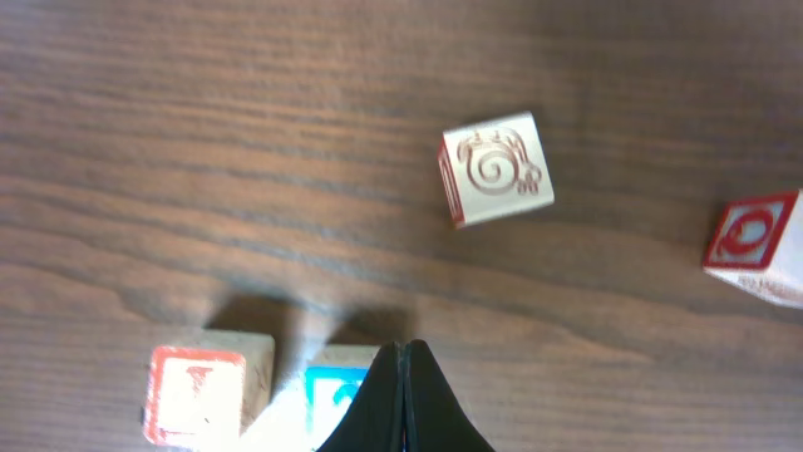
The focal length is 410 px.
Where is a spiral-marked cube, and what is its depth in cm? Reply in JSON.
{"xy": [496, 170], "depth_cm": 13.2}
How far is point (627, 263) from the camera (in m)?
0.16
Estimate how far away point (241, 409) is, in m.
0.13
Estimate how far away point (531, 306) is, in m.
0.16
